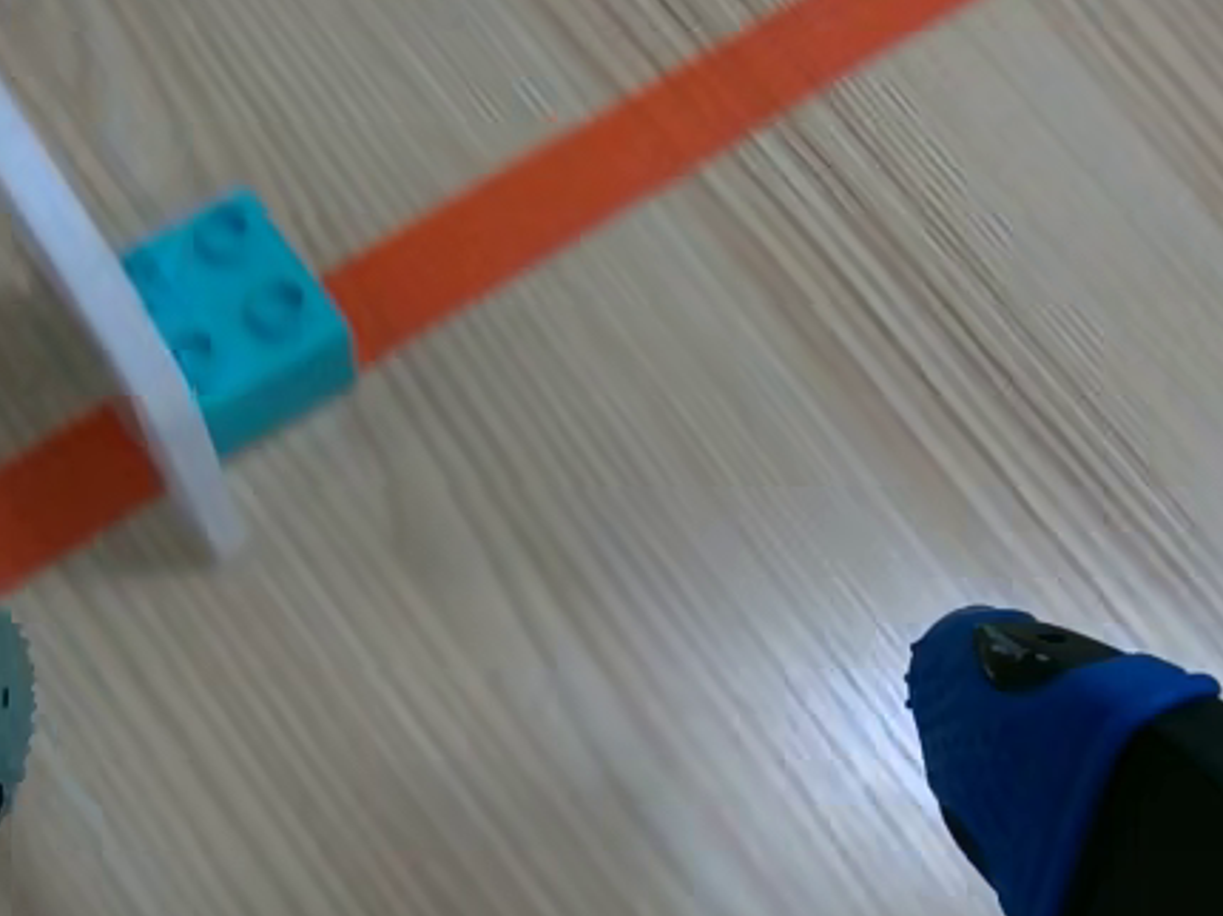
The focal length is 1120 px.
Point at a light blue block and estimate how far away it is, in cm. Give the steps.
Pixel: (257, 337)
Endpoints: (189, 216), (297, 413)
Span in pixels = sqrt((297 - 189)**2 + (413 - 216)**2) = 225 px
Actual span ~ 3.7 cm
Distance from the camera = focal length * actual span / span in pixels = 1120 * 3.7 / 225 = 18.4 cm
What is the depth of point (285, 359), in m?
0.183
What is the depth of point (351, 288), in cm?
20.8
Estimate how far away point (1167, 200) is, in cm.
22.6
